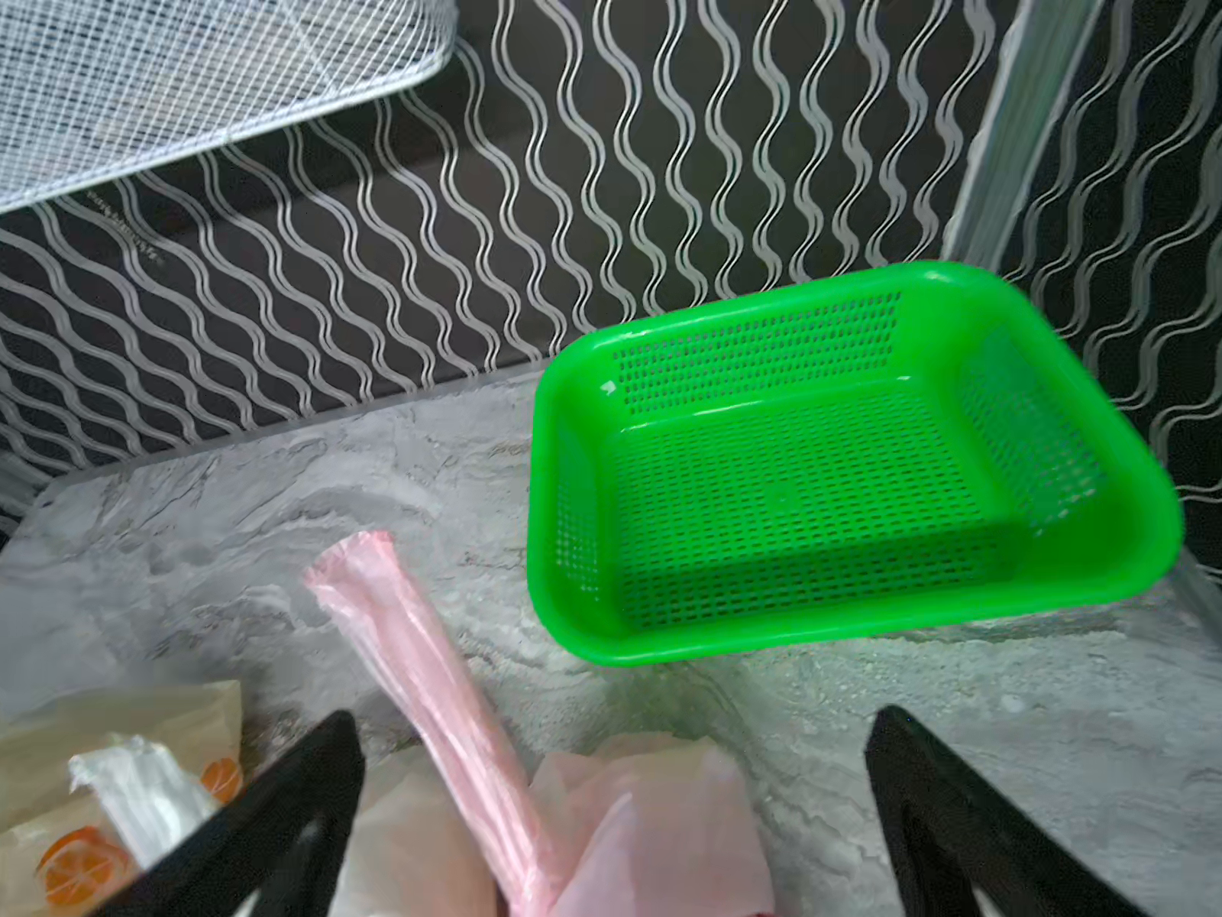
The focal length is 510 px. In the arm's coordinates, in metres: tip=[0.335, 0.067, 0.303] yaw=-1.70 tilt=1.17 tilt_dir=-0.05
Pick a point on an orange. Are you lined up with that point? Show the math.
Orange: at (85, 864)
Spot straight below the gripper: (699, 843)
Offset right in the image ≈ -0.314 m
Offset up in the image ≈ -0.008 m
Image right, in the arm's axes = (cos(yaw), sin(yaw)) = (cos(-1.70), sin(-1.70)) = (-0.129, -0.992)
Image up, in the arm's axes = (-sin(yaw), cos(yaw)) = (0.992, -0.129)
Move = offset right · image right + offset up · image up = -0.314 · (-0.129, -0.992) + (-0.008) · (0.992, -0.129) = (0.033, 0.313) m
New position = tip + move = (0.335, 0.067) + (0.033, 0.313) = (0.368, 0.380) m
Length of the move = √(0.033² + 0.313²) = 0.315 m
Lined up (within 0.02 m)? 0.315 ≥ 0.02, so no
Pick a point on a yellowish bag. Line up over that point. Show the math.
Yellowish bag: at (14, 845)
Spot straight below the gripper: (699, 843)
Offset right in the image ≈ -0.338 m
Offset up in the image ≈ -0.003 m
Image right, in the arm's axes = (cos(yaw), sin(yaw)) = (cos(-1.70), sin(-1.70)) = (-0.129, -0.992)
Image up, in the arm's axes = (-sin(yaw), cos(yaw)) = (0.992, -0.129)
Move = offset right · image right + offset up · image up = -0.338 · (-0.129, -0.992) + (-0.003) · (0.992, -0.129) = (0.041, 0.336) m
New position = tip + move = (0.335, 0.067) + (0.041, 0.336) = (0.376, 0.403) m
Length of the move = √(0.041² + 0.336²) = 0.338 m
Already lined up (within 0.02 m)? 0.338 ≥ 0.02, so no
